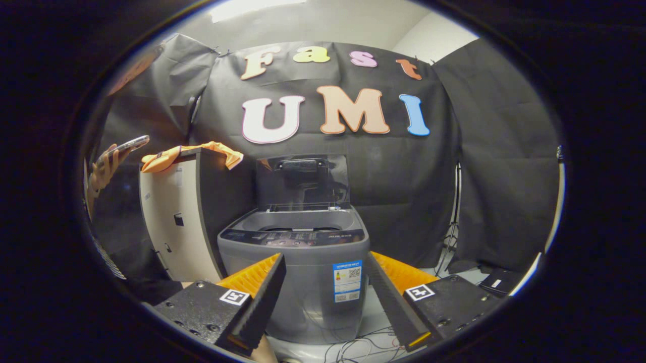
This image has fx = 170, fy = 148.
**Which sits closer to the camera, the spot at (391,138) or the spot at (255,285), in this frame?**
spot at (255,285)

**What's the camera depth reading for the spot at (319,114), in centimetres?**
70.6

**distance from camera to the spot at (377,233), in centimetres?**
76.7

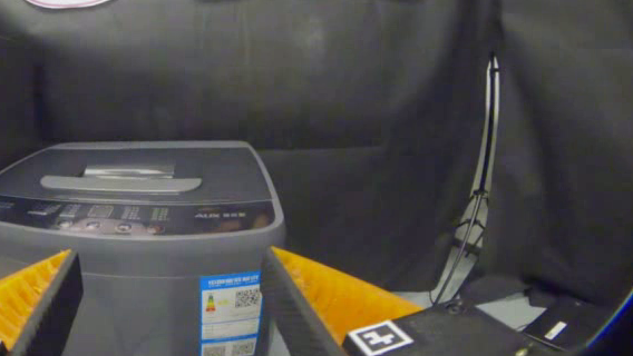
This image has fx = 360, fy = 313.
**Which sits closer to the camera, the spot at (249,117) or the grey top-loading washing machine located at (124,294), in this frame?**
grey top-loading washing machine located at (124,294)

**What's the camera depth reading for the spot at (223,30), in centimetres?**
64.7

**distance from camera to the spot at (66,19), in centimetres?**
50.3

